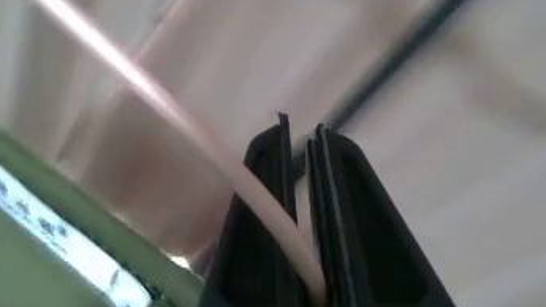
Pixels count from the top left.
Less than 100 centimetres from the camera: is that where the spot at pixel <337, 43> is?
yep
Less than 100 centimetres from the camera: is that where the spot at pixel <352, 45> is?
yep
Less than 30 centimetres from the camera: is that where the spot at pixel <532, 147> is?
nope
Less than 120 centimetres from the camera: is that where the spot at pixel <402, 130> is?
yep
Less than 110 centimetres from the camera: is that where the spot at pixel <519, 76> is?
yep
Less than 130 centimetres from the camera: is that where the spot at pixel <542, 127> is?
yep
